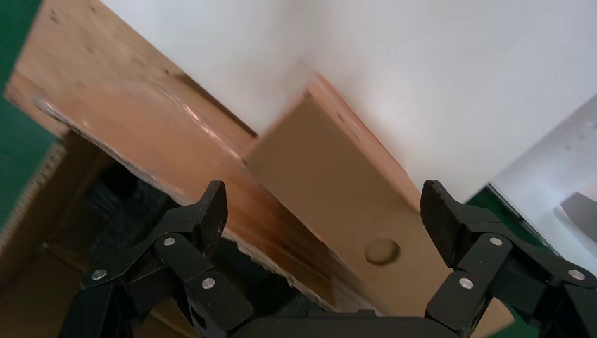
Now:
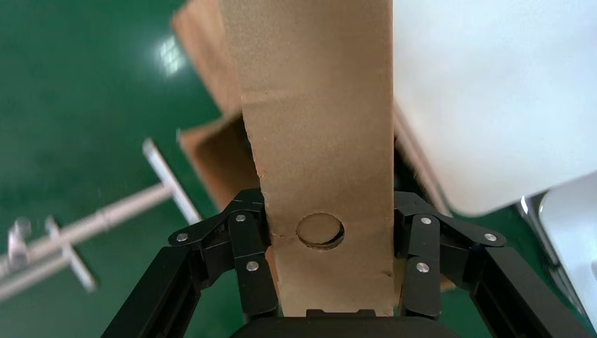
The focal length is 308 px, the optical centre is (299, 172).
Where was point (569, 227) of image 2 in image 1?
[522, 186]
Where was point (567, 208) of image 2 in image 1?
[514, 169]
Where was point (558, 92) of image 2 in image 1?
[462, 76]
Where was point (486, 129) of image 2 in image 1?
[396, 145]
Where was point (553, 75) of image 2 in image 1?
[449, 57]
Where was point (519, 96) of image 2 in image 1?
[419, 94]
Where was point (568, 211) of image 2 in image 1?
[516, 171]
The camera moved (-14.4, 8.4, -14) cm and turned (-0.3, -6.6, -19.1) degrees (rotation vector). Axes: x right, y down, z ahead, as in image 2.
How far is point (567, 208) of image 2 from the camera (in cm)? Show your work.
Match in image 1: (514, 169)
Lens distortion: small
Without the rotation = (514, 169) rotated by (0.3, 6.6, 19.1) degrees = (559, 250)
Shift in y = 250 - 208 = 42 px
Pixels from centre = 250 - 172 = 78 px
Depth = (focal length × move down - pixels from centre × move ahead) / shift = (308 × 8.4 - 78 × (-14)) / 42 = (2587.2 - (-1092)) / 42 = 3679.2 / 42 = 87.6 cm
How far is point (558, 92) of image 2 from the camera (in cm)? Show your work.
Match in image 1: (462, 76)
Lens distortion: small
Without the rotation = (462, 76) rotated by (0.3, 6.6, 19.1) degrees = (536, 136)
Shift in y = 136 - 92 = 44 px
Pixels from centre = 136 - 172 = -36 px
Depth = (focal length × move down - pixels from centre × move ahead) / shift = (308 × 8.4 - (-36) × (-14)) / 44 = (2587.2 - 504) / 44 = 2083.2 / 44 = 47.3 cm
